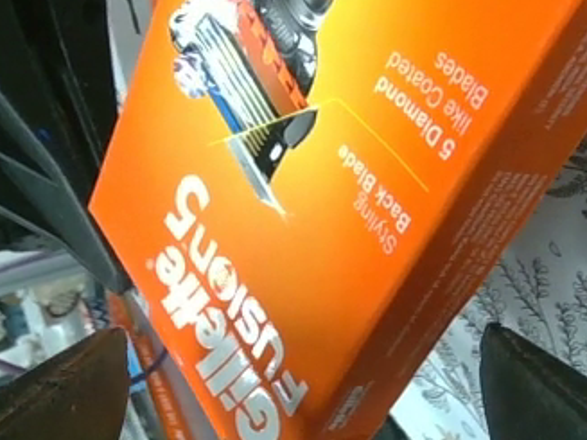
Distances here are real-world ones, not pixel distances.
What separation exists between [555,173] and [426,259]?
1.06 inches

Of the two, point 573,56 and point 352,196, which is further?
point 352,196

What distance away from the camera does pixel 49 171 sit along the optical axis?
21.1cm

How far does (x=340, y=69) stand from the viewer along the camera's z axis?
12.9 cm

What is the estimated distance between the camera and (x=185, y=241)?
0.550 feet

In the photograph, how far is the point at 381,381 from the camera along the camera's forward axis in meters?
0.137

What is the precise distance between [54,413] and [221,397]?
0.058 metres

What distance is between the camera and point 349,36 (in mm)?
127

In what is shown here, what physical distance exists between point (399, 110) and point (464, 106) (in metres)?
0.013

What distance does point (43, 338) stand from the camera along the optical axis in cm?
152.6

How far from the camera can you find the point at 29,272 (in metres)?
0.876

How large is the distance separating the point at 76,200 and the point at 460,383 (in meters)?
0.136

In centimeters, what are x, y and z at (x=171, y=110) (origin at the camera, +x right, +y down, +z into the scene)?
(-2.9, -2.6, 17.1)

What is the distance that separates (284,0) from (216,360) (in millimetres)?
78

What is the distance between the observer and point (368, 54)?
12.3 centimetres

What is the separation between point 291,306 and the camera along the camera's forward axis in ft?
0.457

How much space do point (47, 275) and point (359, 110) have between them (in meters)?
0.847

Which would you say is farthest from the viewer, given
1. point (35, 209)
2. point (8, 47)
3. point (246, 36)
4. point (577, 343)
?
point (35, 209)

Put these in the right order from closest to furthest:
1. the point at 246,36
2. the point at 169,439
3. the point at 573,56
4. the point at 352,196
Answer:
the point at 573,56 < the point at 352,196 < the point at 246,36 < the point at 169,439

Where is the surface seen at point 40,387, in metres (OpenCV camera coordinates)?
(-0.038, 0.025, 0.105)

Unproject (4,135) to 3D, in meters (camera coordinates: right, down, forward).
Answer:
(-0.089, -0.026, 0.221)

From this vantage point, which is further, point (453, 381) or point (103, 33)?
point (453, 381)

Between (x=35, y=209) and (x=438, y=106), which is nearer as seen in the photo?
(x=438, y=106)
